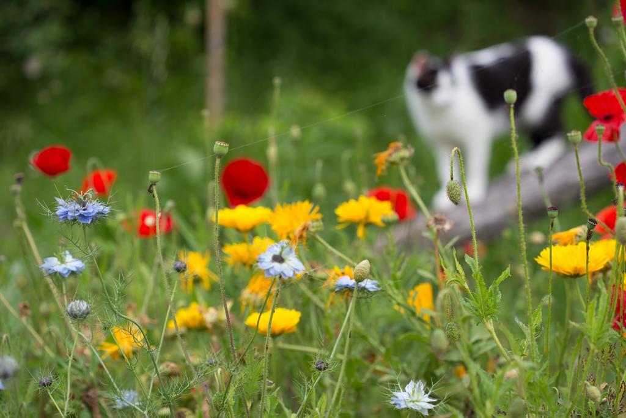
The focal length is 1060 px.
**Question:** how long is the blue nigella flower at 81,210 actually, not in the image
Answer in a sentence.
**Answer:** That's around 4.3 centimeters.

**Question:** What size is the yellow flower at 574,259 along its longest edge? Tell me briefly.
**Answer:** Maybe 6.4 centimeters.

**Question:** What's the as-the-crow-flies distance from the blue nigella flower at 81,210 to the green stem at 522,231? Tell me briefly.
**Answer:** ~35.1 centimeters

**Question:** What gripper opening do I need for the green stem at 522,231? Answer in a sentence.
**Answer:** That'd be about 0.3 centimeters.

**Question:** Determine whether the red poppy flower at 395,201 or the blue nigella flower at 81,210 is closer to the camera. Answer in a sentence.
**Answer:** The blue nigella flower is closest.

